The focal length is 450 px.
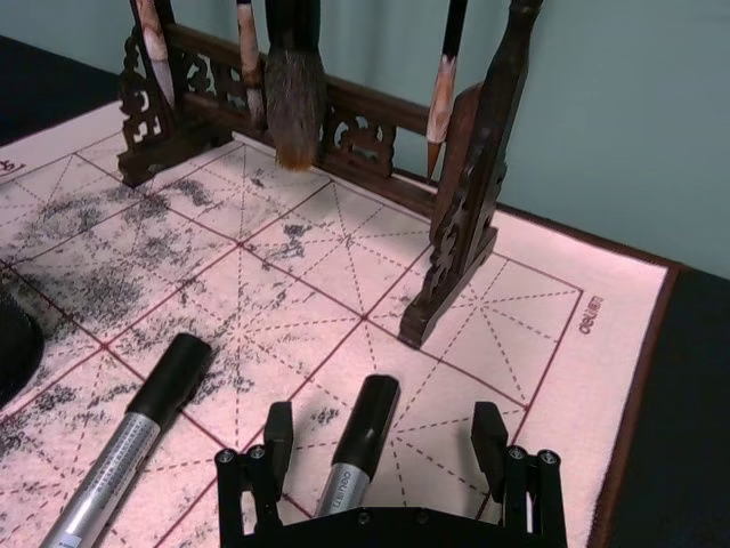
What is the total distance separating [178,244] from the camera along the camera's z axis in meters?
0.302

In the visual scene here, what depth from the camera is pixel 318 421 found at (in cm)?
21.7

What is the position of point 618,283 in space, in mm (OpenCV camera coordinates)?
(166, 6, 289)

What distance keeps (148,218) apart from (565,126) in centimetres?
29.9

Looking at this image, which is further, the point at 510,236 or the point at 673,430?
the point at 510,236

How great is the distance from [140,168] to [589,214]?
13.42 inches

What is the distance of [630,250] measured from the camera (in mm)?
307

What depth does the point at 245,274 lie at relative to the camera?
0.284 meters

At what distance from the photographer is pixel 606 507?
19.1cm

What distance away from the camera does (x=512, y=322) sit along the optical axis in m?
0.264

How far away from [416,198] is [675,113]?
0.556 feet

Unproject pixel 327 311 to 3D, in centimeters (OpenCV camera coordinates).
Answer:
(-2.0, 2.2, 26.6)

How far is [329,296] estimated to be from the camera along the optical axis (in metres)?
0.274

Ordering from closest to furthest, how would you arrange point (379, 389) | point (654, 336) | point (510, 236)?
point (379, 389) → point (654, 336) → point (510, 236)

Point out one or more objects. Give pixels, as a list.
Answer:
- water-based marker (367, 413)

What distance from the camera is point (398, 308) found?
26.9cm

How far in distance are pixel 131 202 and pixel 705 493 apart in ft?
1.255

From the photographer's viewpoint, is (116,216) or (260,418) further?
(116,216)
